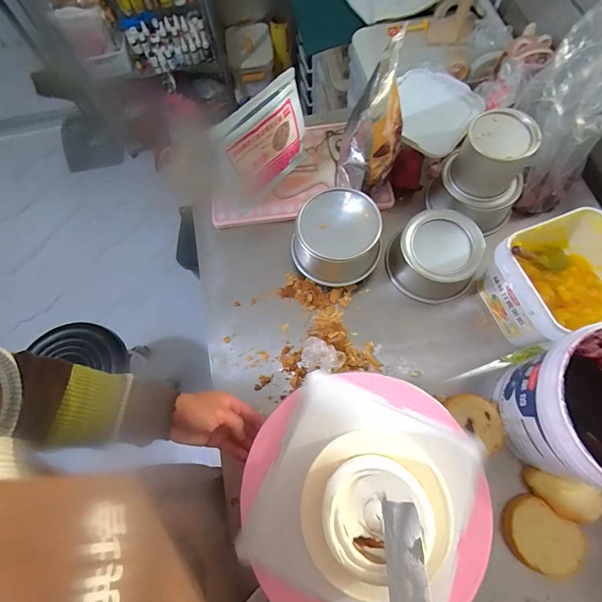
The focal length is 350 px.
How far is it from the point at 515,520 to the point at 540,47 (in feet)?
2.802

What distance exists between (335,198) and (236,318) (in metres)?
0.274

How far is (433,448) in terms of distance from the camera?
0.422 meters

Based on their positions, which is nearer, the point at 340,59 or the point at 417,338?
the point at 417,338

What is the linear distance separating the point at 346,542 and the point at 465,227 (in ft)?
1.626

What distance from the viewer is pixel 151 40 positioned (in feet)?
4.380

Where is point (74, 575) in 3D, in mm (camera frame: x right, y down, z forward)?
(-150, 182, 235)

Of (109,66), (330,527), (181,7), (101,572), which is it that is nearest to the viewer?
(101,572)

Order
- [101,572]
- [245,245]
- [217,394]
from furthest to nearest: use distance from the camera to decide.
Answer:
[245,245], [217,394], [101,572]

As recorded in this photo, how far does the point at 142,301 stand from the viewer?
1.609m

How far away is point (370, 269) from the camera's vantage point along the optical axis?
0.613 metres

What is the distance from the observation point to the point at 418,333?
0.640 metres

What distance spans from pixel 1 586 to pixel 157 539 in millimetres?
107

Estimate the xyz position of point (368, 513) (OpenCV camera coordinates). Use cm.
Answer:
(6.2, 19.6, 32.8)

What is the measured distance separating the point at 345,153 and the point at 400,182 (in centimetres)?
16.4

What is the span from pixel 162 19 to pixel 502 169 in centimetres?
135.1

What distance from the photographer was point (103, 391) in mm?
429

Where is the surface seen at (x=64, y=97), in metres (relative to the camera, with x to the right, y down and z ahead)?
(-1.109, -0.957, 1.668)

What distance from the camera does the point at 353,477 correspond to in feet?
1.089

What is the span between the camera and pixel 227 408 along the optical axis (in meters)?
0.476

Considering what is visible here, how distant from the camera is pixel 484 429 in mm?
530

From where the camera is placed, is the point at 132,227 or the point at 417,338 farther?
the point at 132,227

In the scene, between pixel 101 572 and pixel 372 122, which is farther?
pixel 372 122
